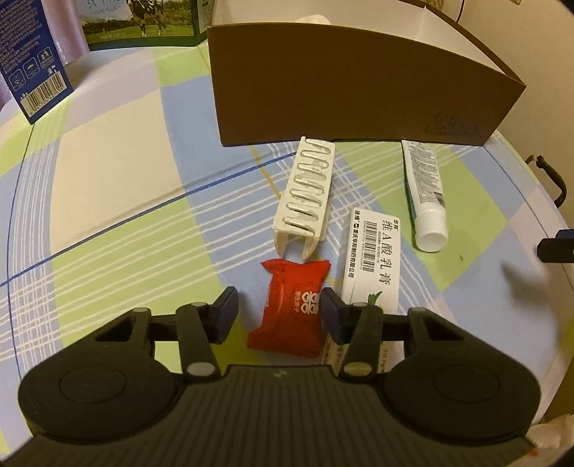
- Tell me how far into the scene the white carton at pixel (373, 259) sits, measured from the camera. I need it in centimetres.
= 17.4
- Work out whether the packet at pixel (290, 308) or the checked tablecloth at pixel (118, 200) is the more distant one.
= checked tablecloth
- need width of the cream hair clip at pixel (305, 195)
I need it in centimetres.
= 3.1
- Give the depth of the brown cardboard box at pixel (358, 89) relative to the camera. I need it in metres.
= 0.197
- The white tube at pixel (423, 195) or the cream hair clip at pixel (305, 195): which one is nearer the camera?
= cream hair clip
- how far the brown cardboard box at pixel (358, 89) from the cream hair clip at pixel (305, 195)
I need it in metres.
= 0.109
